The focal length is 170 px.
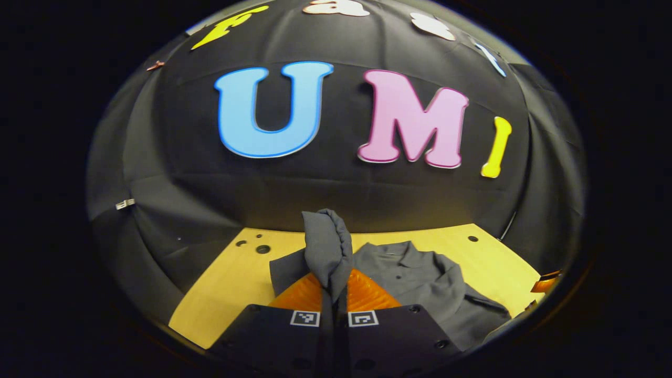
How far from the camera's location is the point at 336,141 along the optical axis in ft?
1.40

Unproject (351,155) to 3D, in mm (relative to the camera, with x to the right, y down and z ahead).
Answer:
(44, -115, 446)

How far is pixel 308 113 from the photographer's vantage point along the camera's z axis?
38.1 cm

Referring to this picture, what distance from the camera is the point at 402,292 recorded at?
1.079 feet

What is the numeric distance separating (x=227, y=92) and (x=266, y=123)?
0.18 meters

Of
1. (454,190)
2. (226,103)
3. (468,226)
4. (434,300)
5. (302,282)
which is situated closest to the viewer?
(302,282)

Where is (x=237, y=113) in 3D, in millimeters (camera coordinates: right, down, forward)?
(-266, -243, 350)

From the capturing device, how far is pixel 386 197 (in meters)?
0.52

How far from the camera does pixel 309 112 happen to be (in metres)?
0.38

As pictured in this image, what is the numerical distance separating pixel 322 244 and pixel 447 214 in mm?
648

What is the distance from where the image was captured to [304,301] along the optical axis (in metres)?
0.08

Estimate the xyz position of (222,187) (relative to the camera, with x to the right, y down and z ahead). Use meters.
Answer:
(-0.378, -0.019, 0.471)

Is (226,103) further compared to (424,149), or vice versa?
(424,149)

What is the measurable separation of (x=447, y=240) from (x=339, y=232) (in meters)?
0.60

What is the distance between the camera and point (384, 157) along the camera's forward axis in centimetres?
44.8

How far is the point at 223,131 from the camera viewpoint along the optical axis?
36.7 centimetres

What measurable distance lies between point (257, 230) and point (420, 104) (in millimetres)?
757

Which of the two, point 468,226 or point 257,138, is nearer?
point 257,138

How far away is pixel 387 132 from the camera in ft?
1.36

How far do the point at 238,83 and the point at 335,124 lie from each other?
12.38 inches

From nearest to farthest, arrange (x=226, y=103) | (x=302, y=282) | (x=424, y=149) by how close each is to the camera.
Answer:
(x=302, y=282) < (x=226, y=103) < (x=424, y=149)

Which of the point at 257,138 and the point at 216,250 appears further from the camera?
the point at 216,250

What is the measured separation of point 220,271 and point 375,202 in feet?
1.79
